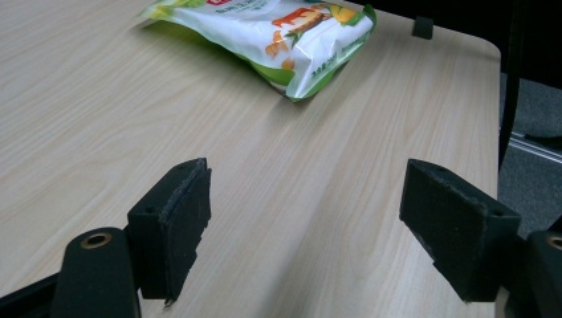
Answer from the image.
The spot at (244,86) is 0.0 centimetres above the table.
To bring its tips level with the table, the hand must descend 6.6 centimetres.
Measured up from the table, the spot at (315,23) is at 4.7 centimetres.
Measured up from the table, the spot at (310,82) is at 2.6 centimetres.
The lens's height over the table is 16.0 centimetres.
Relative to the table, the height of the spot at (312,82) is 2.5 centimetres.
